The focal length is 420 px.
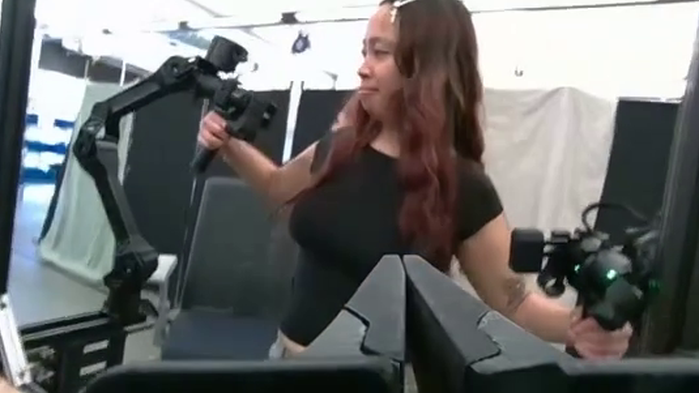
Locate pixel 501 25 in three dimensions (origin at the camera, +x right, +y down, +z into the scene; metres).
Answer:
(0.887, -1.001, 2.433)

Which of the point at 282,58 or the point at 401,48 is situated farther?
the point at 282,58

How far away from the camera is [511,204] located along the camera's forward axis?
218.4 cm

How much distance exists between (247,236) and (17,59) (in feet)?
4.255

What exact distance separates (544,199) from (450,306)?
7.362 feet

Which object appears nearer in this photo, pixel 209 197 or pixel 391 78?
pixel 391 78

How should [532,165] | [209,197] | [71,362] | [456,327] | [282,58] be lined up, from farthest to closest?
[282,58] > [532,165] > [209,197] > [71,362] > [456,327]

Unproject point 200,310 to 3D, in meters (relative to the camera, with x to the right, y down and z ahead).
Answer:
(-0.653, 0.499, 1.871)

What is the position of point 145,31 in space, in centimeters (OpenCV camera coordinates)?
(-171.3, -138.5, 357.4)

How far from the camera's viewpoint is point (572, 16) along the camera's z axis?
7.340 ft

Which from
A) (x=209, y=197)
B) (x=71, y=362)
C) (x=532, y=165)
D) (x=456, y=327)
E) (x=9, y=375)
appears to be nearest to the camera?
(x=456, y=327)

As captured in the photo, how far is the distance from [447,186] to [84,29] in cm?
390.9

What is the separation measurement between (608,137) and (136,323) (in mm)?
2079

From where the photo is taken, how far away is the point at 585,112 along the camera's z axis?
2039mm

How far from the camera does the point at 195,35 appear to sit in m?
3.576

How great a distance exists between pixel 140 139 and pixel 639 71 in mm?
3225

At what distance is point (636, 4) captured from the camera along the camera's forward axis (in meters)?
2.126

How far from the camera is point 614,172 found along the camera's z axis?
1.940m

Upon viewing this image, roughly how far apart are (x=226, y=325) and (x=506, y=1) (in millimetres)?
2290

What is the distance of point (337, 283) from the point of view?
0.709 m

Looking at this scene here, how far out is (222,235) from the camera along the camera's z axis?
185.2 centimetres

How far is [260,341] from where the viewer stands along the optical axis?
1.654 meters

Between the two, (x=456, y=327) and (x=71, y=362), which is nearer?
(x=456, y=327)
